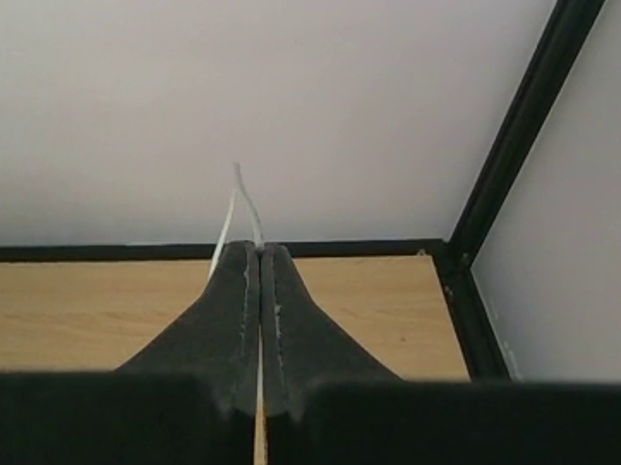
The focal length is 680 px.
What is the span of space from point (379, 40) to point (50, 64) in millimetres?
317

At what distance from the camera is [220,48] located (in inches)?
24.77

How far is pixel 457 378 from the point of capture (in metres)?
0.750

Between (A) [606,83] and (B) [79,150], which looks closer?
(A) [606,83]

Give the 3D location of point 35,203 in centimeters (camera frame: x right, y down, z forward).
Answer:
(-31.7, -3.3, 76.0)

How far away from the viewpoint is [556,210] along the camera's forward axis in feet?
2.320

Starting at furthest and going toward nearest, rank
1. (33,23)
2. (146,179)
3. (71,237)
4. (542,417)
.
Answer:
(71,237) → (146,179) → (33,23) → (542,417)

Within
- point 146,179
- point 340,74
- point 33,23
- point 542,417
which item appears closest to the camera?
point 542,417

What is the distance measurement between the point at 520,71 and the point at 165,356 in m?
0.687

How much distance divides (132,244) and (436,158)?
38.5 cm

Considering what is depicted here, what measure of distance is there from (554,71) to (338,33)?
0.731 ft

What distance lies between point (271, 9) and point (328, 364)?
1.859ft

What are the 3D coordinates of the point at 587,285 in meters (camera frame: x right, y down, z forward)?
(0.266, 0.050, 0.663)

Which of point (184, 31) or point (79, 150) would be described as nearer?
point (184, 31)

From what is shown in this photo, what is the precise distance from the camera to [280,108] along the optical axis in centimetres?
70.0

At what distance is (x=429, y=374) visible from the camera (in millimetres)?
747

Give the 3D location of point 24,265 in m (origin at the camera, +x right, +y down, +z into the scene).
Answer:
(-0.331, 0.038, 0.770)

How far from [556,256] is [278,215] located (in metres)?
0.321

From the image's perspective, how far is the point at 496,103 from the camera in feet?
2.412

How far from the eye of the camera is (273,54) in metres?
0.643

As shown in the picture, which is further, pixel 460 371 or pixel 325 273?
pixel 325 273

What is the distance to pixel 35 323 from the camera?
2.381 feet

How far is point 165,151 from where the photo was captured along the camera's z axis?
2.377ft
